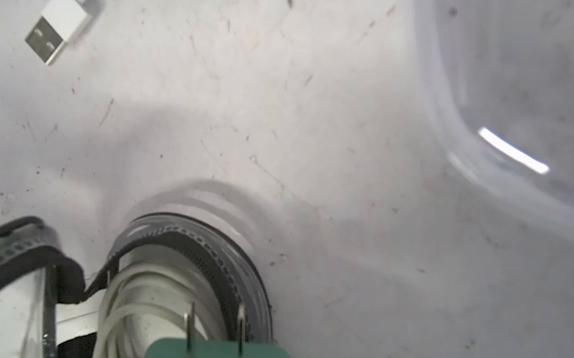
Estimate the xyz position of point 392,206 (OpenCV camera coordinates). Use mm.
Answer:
(27, 8, 101)

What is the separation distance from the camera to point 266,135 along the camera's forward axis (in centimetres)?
11.1

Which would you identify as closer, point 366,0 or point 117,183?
point 366,0

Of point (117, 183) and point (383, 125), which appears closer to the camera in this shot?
point (383, 125)

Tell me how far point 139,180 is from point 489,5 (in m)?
0.12

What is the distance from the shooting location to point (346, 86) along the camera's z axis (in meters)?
0.10

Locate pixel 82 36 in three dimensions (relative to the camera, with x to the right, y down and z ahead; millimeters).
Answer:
(-87, -57, 132)

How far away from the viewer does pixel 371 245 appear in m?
0.10

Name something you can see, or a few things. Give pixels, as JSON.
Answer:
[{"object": "coiled white cable", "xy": [130, 319]}, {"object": "black-rimmed case", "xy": [203, 251]}]

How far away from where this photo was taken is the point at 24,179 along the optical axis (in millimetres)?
153

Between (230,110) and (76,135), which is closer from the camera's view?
(230,110)

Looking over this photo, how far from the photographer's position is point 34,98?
0.475ft

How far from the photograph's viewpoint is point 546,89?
91mm

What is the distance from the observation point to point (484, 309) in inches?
3.80

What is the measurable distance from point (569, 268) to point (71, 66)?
175mm

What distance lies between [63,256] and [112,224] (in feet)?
0.19

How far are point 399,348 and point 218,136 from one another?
82 millimetres

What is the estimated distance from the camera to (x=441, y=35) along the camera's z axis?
0.10 meters
